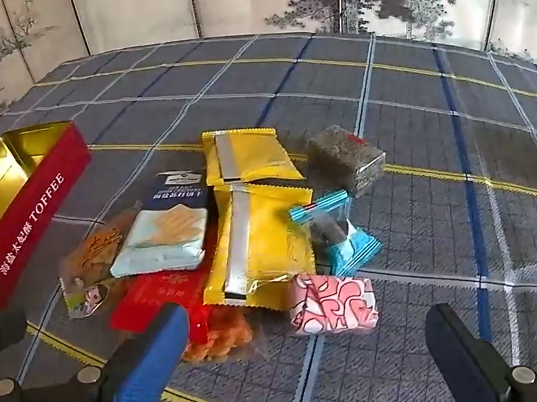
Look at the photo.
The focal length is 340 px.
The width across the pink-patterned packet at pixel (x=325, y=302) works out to 3.0cm.
